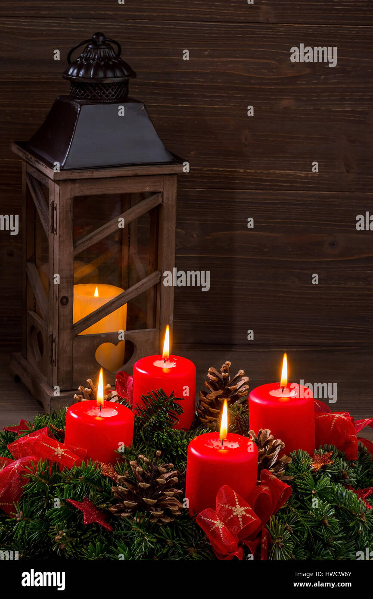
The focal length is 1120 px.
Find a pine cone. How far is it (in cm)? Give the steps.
Pixel: (148, 491)
Edge pixels: (114, 496), (181, 491)
Size in pixels = √((181 − 114)² + (496 − 491)²) = 67 px
Actual size ≈ 6.1 cm
Distance = focal length × actual size / size in pixels = 1120 × 6.1 / 67 = 102.0 cm
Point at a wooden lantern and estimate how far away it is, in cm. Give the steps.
Pixel: (93, 230)
Edge pixels: (72, 401), (107, 42)
Size in pixels = √((107 − 72)² + (401 − 42)²) = 361 px
Actual size ≈ 47.6 cm
Distance = focal length × actual size / size in pixels = 1120 × 47.6 / 361 = 147.7 cm
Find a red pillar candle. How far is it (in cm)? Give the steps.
Pixel: (219, 468)
Edge pixels: (186, 497), (250, 440)
Size in pixels = √((250 − 186)² + (497 − 440)²) = 86 px
Actual size ≈ 7.7 cm
Distance = focal length × actual size / size in pixels = 1120 × 7.7 / 86 = 100.3 cm
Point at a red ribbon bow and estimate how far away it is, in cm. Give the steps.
Pixel: (244, 517)
Edge pixels: (212, 546), (284, 483)
Size in pixels = √((284 − 212)² + (546 − 483)²) = 96 px
Actual size ≈ 8.5 cm
Distance = focal length × actual size / size in pixels = 1120 × 8.5 / 96 = 99.2 cm
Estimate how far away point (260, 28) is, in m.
1.671
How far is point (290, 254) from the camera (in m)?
1.775
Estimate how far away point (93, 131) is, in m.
1.422
